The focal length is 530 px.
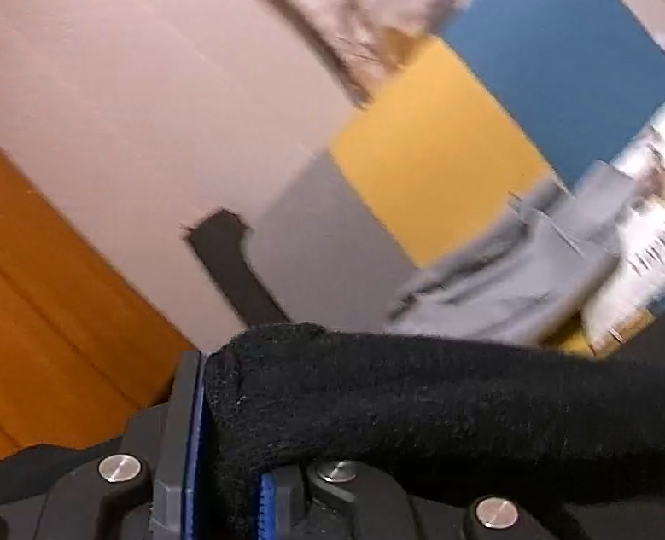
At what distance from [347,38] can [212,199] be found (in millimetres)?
646

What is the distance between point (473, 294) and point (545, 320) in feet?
0.626

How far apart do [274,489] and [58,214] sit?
1.872 m

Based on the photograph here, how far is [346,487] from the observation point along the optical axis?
8.1cm

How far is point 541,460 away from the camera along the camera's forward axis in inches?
4.24

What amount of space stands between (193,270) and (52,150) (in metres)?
0.648

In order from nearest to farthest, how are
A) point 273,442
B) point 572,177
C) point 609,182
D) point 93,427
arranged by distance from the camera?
point 273,442
point 609,182
point 572,177
point 93,427

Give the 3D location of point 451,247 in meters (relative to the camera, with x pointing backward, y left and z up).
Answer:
(-1.174, -0.270, 0.046)

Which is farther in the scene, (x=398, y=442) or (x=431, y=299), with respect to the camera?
(x=431, y=299)

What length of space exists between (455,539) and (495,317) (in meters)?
0.924

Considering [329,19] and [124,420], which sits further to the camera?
[124,420]

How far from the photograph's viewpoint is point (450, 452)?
9.8 cm

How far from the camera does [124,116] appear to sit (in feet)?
4.907

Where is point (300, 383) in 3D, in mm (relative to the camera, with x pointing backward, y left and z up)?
(-103, 6, -22)

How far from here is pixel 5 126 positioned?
1569 mm

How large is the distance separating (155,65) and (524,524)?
62.27 inches

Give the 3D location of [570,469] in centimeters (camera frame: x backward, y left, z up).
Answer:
(-10.9, -5.8, -4.7)

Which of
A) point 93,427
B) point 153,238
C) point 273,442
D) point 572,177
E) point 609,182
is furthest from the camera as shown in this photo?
point 153,238

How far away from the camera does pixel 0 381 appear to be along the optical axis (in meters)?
1.183

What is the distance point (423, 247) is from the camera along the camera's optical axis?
120.0 cm

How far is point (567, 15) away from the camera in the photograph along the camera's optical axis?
95.4 centimetres

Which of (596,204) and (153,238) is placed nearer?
(596,204)

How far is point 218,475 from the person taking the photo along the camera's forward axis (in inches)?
3.50
